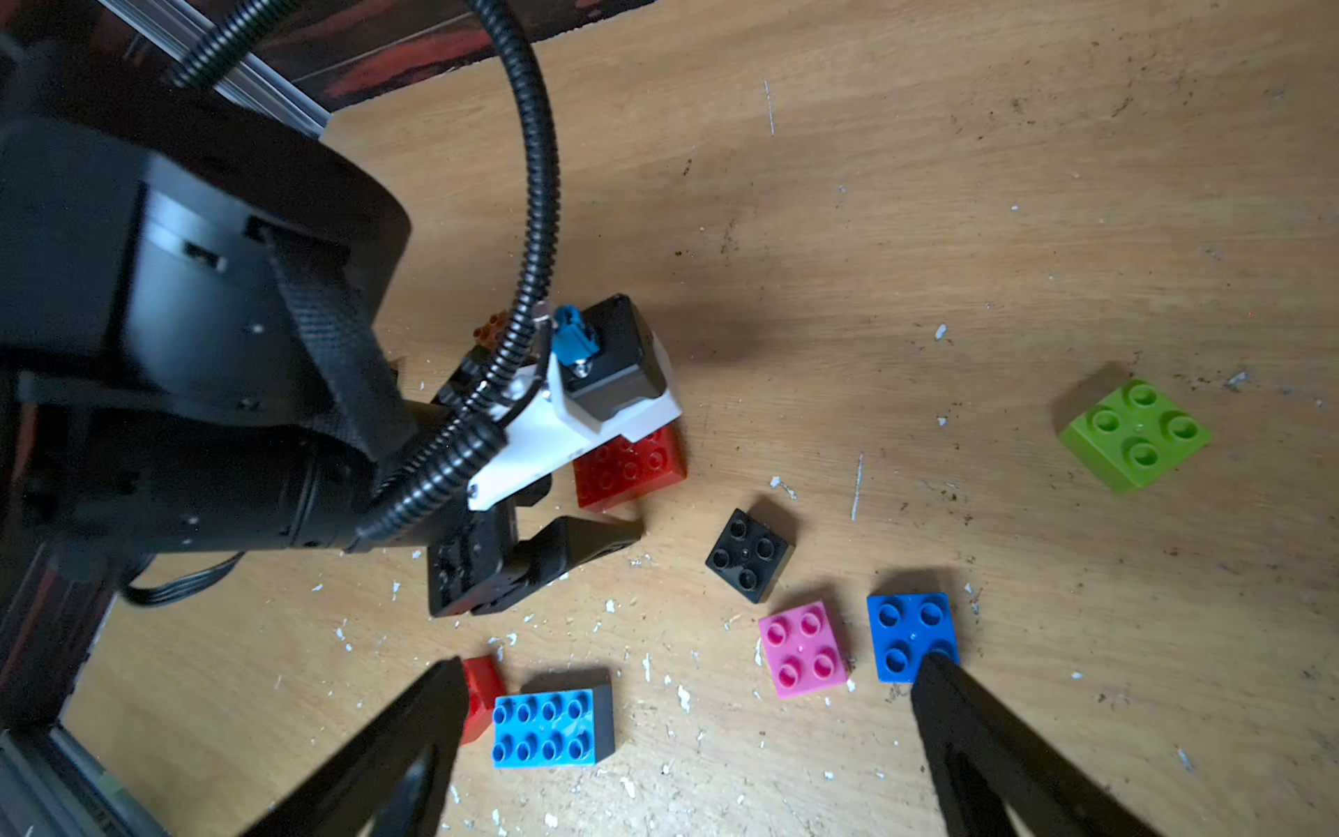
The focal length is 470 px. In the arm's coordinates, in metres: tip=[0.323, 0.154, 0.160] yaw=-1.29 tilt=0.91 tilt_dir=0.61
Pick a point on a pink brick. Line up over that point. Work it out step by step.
Pink brick: pixel (803, 649)
Spot straight below the gripper: (793, 645)
Error right in the image ≈ 0.005 m
Error up in the image ≈ -0.001 m
Image right, in the arm's axes = (cos(yaw), sin(yaw)) = (cos(-1.29), sin(-1.29)) = (0.277, -0.961)
Image up, in the arm's axes = (-sin(yaw), cos(yaw)) = (0.961, 0.277)
Move = error right · image right + error up · image up = 0.005 · (0.277, -0.961) + (-0.001) · (0.961, 0.277) = (0.000, -0.005) m
Target = tip + move = (0.323, 0.154) + (0.000, -0.005) = (0.323, 0.149) m
Length of the move = √(0.000² + (-0.005)²) = 0.005 m
Already lined up (within 0.02 m)? 0.005 < 0.02, so yes
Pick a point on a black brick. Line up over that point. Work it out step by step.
Black brick: pixel (750, 554)
Spot straight below the gripper: (793, 645)
Error right in the image ≈ -0.017 m
Error up in the image ≈ 0.038 m
Image right, in the arm's axes = (cos(yaw), sin(yaw)) = (cos(-1.29), sin(-1.29)) = (0.277, -0.961)
Image up, in the arm's axes = (-sin(yaw), cos(yaw)) = (0.961, 0.277)
Move = error right · image right + error up · image up = -0.017 · (0.277, -0.961) + 0.038 · (0.961, 0.277) = (0.032, 0.027) m
Target = tip + move = (0.323, 0.154) + (0.032, 0.027) = (0.355, 0.181) m
Length of the move = √(0.032² + 0.027²) = 0.042 m
Already lined up (within 0.02 m)? 0.042 ≥ 0.02, so no
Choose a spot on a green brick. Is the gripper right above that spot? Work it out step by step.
Green brick: pixel (1135, 435)
Spot straight below the gripper: (793, 645)
Error right in the image ≈ 0.140 m
Error up in the image ≈ 0.074 m
Image right, in the arm's axes = (cos(yaw), sin(yaw)) = (cos(-1.29), sin(-1.29)) = (0.277, -0.961)
Image up, in the arm's axes = (-sin(yaw), cos(yaw)) = (0.961, 0.277)
Move = error right · image right + error up · image up = 0.140 · (0.277, -0.961) + 0.074 · (0.961, 0.277) = (0.110, -0.114) m
Target = tip + move = (0.323, 0.154) + (0.110, -0.114) = (0.433, 0.040) m
Length of the move = √(0.110² + (-0.114)²) = 0.158 m
Lined up (within 0.02 m)? 0.158 ≥ 0.02, so no
